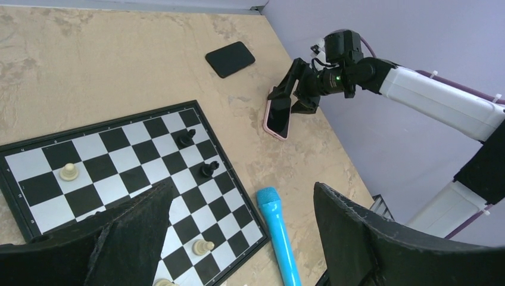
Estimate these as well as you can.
* **forward distance from the jaw tips along the gripper's axis to the blue toy microphone (centimetres):** 18.2
* **the chessboard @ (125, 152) z distance from camera (centimetres):** 40.0
* **TCP lateral offset to the chessboard (centimetres; use signs: + is left):** 19.8
